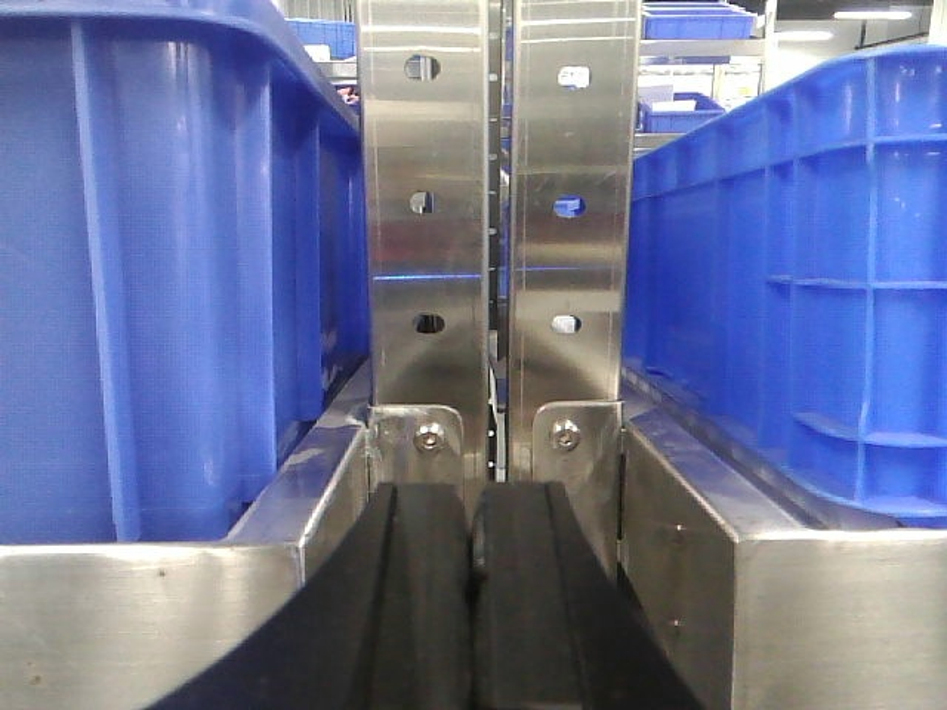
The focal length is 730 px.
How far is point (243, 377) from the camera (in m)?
0.26
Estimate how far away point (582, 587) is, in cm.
8.6
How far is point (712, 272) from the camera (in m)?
0.36
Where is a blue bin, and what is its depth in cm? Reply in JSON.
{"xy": [787, 269], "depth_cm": 30.1}
